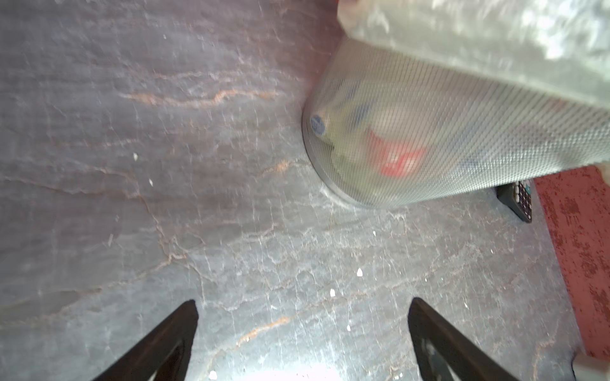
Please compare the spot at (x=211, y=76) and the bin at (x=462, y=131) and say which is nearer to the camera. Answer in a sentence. The bin at (x=462, y=131) is in front.
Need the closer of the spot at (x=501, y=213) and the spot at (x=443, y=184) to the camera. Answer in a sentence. The closer one is the spot at (x=443, y=184).
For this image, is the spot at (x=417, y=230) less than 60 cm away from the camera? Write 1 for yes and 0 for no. 1
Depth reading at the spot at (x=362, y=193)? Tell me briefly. Close to 26.7 cm.
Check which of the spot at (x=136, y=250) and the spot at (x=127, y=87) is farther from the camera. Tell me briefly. the spot at (x=127, y=87)
